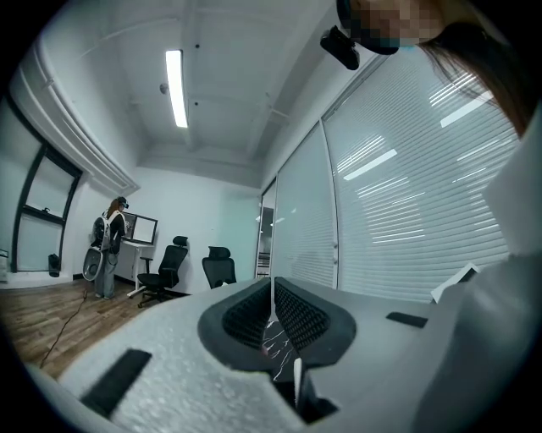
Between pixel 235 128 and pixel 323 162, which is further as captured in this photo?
pixel 235 128

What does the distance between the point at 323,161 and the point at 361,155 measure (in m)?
0.372

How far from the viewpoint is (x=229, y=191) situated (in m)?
2.782

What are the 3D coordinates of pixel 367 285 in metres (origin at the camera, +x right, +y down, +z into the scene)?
(0.486, 0.353, 0.504)

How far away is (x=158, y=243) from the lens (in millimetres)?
2010

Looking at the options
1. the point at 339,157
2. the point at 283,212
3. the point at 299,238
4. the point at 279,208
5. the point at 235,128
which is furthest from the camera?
the point at 235,128

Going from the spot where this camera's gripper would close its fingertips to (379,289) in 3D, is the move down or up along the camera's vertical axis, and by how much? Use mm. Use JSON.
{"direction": "down", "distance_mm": 296}

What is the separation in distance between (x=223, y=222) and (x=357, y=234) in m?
2.433

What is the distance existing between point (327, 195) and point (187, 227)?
8.329 feet

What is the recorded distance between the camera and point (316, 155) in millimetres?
1105

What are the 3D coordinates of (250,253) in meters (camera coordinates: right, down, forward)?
(-0.429, 0.796, 2.604)

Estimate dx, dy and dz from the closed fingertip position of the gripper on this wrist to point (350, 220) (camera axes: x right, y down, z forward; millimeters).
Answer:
(470, -25, 584)

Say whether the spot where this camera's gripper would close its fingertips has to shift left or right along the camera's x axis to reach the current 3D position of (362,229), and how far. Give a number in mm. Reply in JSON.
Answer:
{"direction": "right", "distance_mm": 493}

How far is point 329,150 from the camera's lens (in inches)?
37.13

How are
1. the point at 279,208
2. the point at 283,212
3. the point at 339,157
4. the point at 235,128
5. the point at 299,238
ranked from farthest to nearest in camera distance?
the point at 235,128 > the point at 279,208 > the point at 283,212 > the point at 299,238 > the point at 339,157

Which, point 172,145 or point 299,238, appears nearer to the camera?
point 299,238

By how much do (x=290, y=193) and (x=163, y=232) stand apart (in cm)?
250.6

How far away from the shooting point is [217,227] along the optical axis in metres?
2.493

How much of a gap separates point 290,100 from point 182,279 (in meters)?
3.925

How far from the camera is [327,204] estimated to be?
2.892ft

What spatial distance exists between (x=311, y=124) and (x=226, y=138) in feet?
7.569

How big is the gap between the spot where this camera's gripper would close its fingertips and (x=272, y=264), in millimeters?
1636

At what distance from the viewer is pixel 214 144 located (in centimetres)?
290.4

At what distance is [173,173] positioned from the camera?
2.420 metres

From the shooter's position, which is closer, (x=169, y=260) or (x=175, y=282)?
(x=175, y=282)

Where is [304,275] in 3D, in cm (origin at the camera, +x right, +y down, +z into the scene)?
(27.6, 49.0, 96.9)

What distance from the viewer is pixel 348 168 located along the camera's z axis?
0.751 metres
